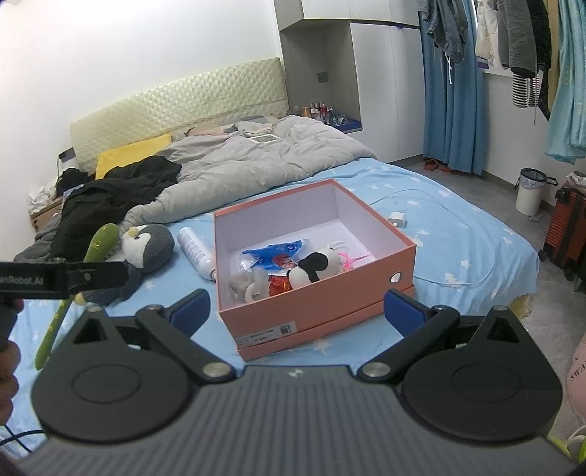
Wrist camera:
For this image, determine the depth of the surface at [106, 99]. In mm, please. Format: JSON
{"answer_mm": 1575}
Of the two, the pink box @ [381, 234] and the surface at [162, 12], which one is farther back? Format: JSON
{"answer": "surface at [162, 12]"}
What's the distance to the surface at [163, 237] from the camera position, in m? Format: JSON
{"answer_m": 0.630}
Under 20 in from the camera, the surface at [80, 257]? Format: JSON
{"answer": false}
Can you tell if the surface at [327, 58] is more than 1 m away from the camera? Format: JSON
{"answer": true}
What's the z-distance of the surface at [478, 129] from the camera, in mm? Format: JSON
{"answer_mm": 1736}
